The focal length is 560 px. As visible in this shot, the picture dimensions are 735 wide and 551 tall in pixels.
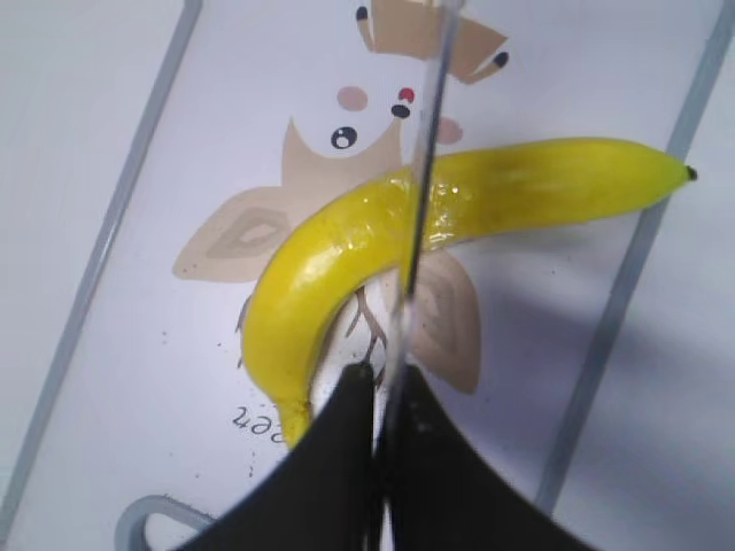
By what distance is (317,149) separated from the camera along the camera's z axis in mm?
238

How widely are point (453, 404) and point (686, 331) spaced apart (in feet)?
0.311

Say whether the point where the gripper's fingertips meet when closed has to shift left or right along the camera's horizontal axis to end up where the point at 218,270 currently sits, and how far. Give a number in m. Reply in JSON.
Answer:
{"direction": "left", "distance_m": 0.068}

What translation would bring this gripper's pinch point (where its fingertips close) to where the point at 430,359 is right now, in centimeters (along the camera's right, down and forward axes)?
(2.3, 0.9, 11.2)

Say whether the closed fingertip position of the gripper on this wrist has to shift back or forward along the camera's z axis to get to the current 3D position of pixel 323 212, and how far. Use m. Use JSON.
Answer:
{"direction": "forward", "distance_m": 0.090}

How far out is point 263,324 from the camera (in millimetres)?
207

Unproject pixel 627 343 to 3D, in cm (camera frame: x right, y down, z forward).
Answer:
(10.2, 3.3, 22.4)

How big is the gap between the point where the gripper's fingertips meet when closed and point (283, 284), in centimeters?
9.5

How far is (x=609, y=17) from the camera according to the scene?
22.0 centimetres

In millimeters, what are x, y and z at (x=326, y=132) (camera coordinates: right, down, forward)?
(-18, -54, 238)

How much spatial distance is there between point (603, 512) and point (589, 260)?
10.1 cm

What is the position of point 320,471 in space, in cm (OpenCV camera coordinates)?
(-0.7, 2.9, 7.8)

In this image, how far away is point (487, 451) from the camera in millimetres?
230

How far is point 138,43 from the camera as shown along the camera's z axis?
0.252m

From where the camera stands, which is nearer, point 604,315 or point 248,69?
point 604,315

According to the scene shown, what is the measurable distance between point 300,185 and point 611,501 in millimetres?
180

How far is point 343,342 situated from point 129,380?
0.100 meters

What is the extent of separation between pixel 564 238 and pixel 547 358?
48 mm

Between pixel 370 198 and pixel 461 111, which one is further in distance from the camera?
pixel 461 111

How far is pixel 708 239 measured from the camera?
0.219m

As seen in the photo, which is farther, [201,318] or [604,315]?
[201,318]

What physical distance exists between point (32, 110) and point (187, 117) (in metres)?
0.077

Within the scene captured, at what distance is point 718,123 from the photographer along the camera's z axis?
0.217m

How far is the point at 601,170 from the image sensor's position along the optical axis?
192 millimetres

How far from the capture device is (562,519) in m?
0.229
